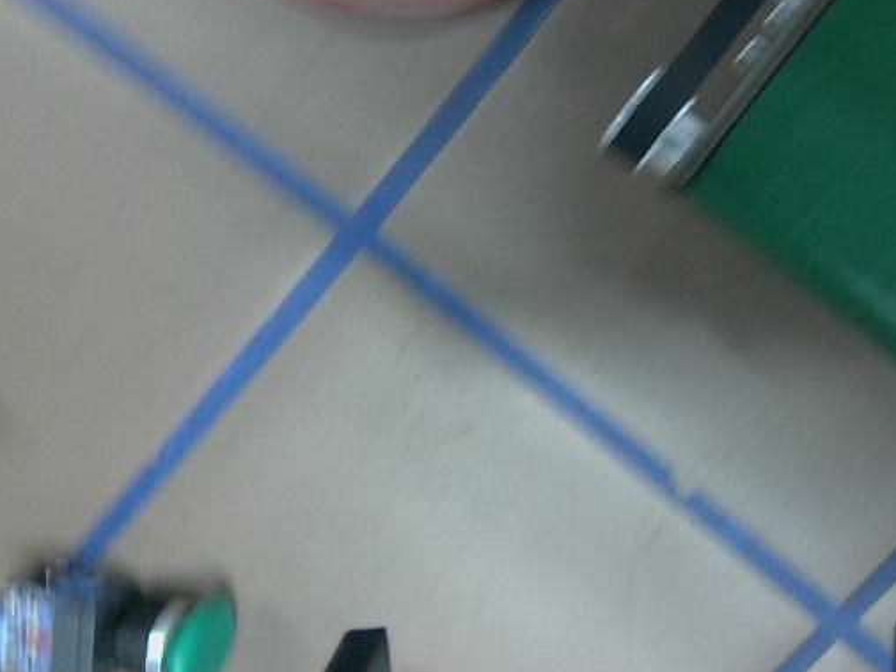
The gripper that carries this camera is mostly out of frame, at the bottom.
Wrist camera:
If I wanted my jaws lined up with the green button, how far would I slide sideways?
Compared with the fingertips, the green button sits off to the side by 14.6 cm to the left.
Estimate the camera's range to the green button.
The green button is at a depth of 29.5 cm.
